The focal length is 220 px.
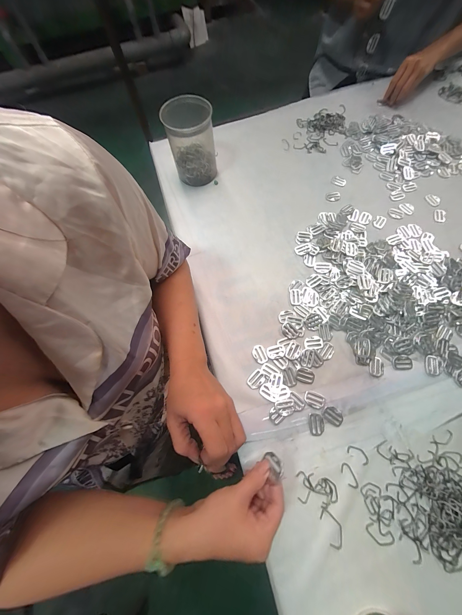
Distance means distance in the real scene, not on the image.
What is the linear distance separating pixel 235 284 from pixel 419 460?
42.0 centimetres

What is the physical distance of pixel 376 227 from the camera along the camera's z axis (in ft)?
1.621

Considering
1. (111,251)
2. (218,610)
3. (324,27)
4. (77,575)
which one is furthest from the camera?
(218,610)

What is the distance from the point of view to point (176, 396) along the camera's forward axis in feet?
0.847

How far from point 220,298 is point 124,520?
1.120 feet

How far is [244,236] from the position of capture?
512 millimetres

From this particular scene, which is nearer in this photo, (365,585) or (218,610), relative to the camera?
(365,585)

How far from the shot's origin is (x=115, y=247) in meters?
0.199

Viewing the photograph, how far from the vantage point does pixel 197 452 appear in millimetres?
252

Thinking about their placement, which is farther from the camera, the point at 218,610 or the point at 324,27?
the point at 218,610

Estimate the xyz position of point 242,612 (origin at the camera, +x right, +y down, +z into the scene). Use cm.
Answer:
(4.9, 129.4, 94.3)

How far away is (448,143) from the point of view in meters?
0.545

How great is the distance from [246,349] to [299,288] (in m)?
0.163

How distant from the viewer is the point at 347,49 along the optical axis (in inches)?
26.56

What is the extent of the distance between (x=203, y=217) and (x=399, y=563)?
67.3cm

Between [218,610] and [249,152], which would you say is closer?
[249,152]

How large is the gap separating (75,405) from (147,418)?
5.14 inches

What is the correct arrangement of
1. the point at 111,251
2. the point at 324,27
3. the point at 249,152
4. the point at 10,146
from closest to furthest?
the point at 10,146
the point at 111,251
the point at 249,152
the point at 324,27

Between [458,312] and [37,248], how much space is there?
0.615m

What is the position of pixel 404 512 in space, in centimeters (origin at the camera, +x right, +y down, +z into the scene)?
(25.3, 30.0, 32.5)

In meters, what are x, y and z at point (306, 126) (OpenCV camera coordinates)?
(0.205, -0.489, 0.600)

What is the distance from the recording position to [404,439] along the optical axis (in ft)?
1.164

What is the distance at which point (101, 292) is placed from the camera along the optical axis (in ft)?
0.681
